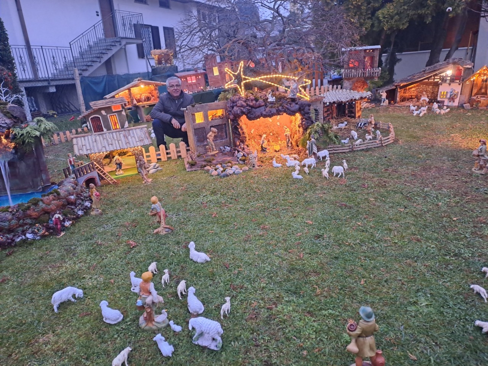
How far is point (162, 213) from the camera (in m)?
2.534
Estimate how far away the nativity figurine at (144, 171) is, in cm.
353.0
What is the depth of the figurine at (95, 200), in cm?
295.0
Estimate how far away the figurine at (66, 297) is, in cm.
191.7
